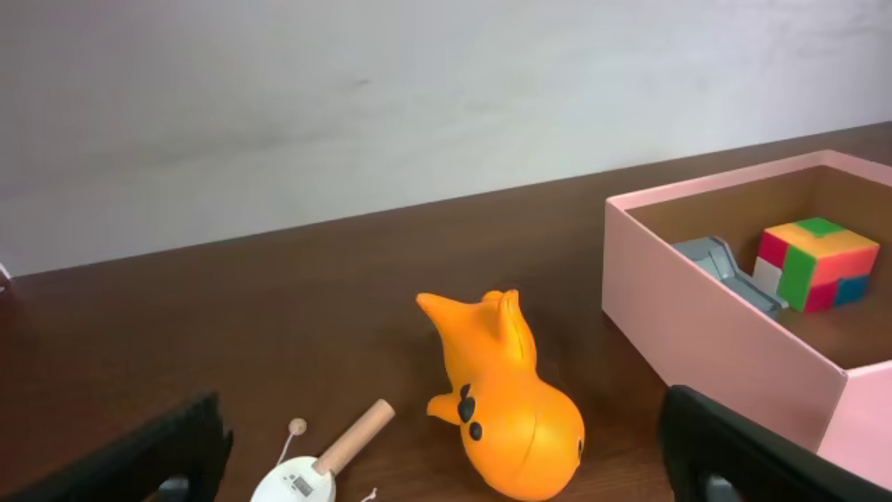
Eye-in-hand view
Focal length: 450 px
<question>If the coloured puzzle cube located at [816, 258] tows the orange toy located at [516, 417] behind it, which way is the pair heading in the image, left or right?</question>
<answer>Right.</answer>
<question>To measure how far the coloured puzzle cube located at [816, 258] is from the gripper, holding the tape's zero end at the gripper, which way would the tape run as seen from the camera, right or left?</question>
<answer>Right.</answer>
